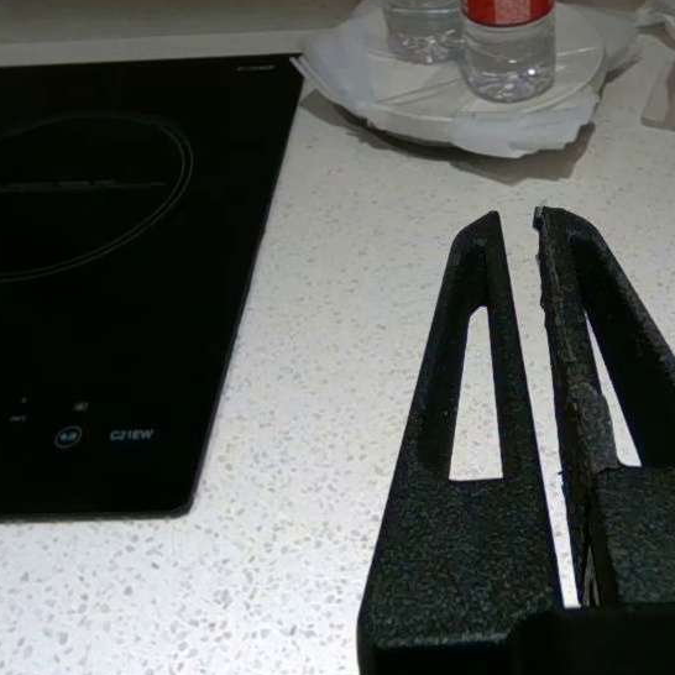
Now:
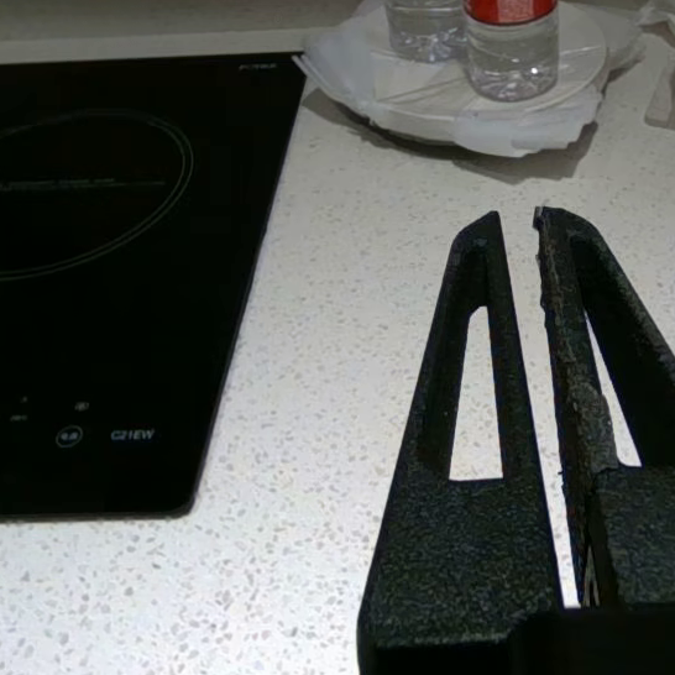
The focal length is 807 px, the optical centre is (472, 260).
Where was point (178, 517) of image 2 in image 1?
[177, 517]
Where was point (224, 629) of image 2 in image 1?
[223, 628]
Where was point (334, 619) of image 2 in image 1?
[333, 618]
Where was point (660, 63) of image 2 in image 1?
[657, 64]
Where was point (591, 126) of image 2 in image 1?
[588, 127]
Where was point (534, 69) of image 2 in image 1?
[531, 70]
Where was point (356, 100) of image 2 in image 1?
[354, 102]
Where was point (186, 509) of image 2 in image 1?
[185, 509]
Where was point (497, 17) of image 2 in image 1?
[494, 19]
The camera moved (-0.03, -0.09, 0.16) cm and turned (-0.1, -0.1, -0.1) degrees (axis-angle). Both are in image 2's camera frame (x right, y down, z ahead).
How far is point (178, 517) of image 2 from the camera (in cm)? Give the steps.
Same point in image 1: (177, 517)
Lens distortion: small
Without the rotation = (177, 517) rotated by (0.1, 0.1, 0.1) degrees = (178, 515)
Disparity in y = 515 - 517 = -2 px, too small to triangulate
Depth: about 36.1 cm
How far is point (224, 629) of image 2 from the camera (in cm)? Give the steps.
Same point in image 1: (223, 628)
Lens distortion: small
Without the rotation = (223, 628) rotated by (0.1, 0.1, 0.1) degrees = (224, 626)
Disparity in y = 626 - 629 = -3 px, too small to triangulate
Depth: about 32.3 cm
